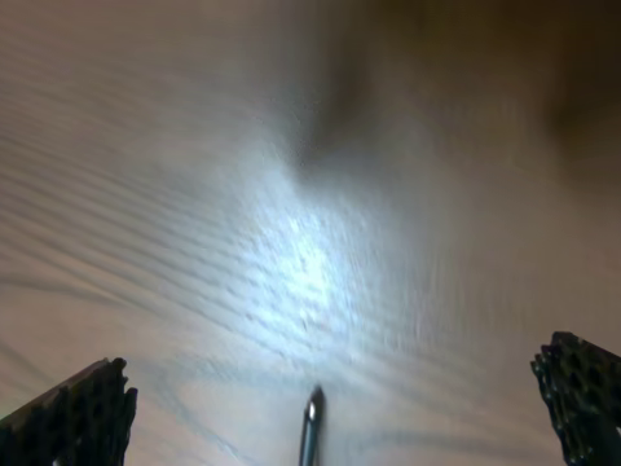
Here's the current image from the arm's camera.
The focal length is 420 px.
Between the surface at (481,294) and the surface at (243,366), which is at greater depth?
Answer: surface at (243,366)
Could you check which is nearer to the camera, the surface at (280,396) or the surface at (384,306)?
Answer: surface at (384,306)
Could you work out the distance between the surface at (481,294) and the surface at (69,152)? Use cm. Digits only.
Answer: 16.7
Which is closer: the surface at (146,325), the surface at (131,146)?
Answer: surface at (131,146)
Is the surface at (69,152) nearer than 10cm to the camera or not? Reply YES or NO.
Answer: NO
